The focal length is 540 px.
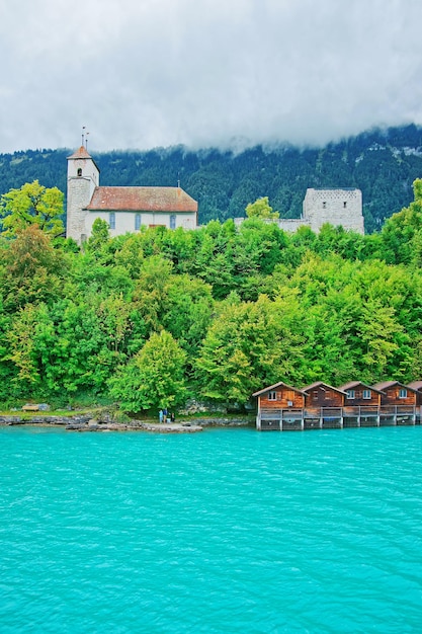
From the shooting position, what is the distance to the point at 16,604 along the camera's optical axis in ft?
44.3

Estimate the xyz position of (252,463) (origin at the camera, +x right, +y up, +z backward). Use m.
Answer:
(2.10, -7.41, -27.30)

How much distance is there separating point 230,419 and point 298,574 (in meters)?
24.5

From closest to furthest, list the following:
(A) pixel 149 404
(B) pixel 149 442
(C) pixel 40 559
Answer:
1. (C) pixel 40 559
2. (B) pixel 149 442
3. (A) pixel 149 404

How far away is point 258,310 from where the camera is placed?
135 feet

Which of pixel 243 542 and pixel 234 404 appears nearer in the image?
pixel 243 542

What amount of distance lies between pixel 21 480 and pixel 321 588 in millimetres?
14613

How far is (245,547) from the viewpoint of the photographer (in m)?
17.0

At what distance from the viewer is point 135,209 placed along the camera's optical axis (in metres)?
61.1

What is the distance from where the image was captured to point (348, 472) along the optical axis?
25.6m

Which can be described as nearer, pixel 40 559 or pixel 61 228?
pixel 40 559

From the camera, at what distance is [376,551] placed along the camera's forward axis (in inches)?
659

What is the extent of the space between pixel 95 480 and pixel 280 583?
1170 cm

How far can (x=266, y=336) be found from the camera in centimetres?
4019

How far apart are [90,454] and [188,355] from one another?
1542 cm

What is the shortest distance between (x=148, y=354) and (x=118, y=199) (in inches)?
1147

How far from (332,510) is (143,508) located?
7.16 metres

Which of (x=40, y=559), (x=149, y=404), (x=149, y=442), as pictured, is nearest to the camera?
(x=40, y=559)

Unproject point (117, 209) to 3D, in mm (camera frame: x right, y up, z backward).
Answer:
(-10513, 12170, -60812)

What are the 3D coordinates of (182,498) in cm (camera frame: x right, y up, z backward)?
(-113, -727, -2155)

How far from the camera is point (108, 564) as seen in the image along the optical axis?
15820mm

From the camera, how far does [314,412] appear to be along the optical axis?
38.6 metres

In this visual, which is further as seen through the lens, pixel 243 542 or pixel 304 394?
pixel 304 394
